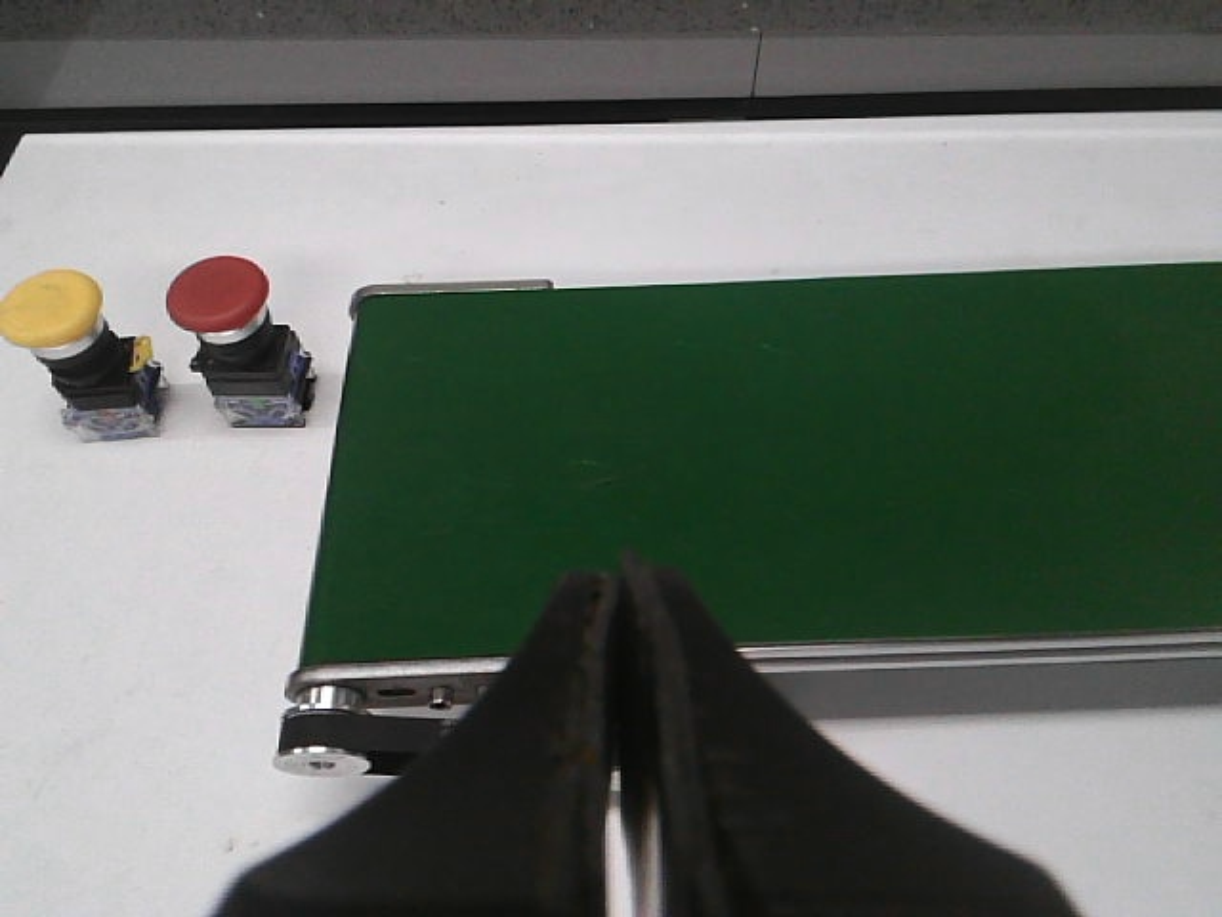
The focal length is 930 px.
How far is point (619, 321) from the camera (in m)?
0.360
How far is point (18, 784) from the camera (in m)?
0.329
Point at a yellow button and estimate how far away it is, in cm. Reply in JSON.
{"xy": [52, 306], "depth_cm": 36.0}
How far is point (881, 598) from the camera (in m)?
0.293
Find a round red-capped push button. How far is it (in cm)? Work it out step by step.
Location: (218, 295)
Endpoints: (167, 295), (266, 295)
Span in the image = 266 − 167 = 99 px
Actual span ≈ 3.7 cm
Distance from the camera = focal length × actual span / span in the image = 930 × 3.7 / 99 = 34.8 cm
